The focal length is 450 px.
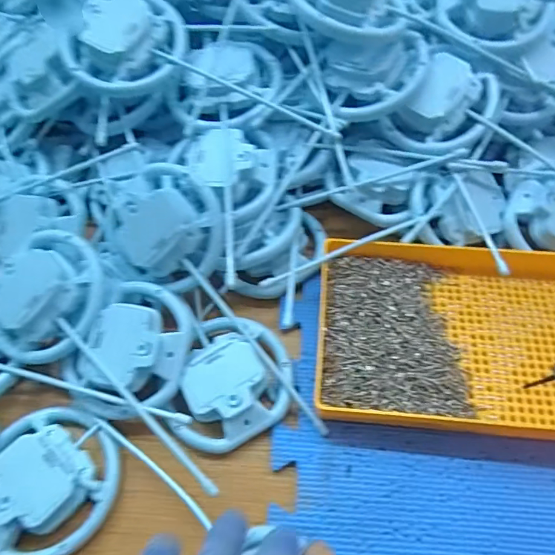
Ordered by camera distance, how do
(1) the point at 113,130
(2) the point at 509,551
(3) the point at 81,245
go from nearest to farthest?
(2) the point at 509,551
(3) the point at 81,245
(1) the point at 113,130

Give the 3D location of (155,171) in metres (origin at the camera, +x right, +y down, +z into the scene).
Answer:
(-0.101, -0.087, 0.366)

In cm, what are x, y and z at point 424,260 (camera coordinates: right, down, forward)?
(13.1, -1.5, 39.6)

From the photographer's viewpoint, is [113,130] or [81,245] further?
[113,130]

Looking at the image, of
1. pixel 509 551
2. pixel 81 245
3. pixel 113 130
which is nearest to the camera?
pixel 509 551

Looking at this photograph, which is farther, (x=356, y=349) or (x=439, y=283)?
(x=439, y=283)

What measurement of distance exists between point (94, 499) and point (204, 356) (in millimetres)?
124

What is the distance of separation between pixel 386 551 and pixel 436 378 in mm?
121

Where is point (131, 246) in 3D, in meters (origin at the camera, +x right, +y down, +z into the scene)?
(-0.119, -0.025, 0.362)

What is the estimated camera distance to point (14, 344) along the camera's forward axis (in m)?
0.35

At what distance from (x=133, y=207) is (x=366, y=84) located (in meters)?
0.22

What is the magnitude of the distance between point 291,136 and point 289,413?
247 mm

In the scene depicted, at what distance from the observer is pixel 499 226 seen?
0.40 meters

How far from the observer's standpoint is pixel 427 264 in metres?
0.40

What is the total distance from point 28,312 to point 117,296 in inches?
2.53

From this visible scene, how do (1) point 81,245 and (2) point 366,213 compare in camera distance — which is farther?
(2) point 366,213

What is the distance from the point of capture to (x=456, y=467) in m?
0.32

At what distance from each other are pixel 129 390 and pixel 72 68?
0.28 metres

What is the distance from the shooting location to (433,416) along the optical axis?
31.7 centimetres

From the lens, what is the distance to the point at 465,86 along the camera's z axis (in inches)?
15.16

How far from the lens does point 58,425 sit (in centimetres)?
34.3

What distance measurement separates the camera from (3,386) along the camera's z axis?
1.150 feet

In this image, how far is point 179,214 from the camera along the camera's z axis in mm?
347
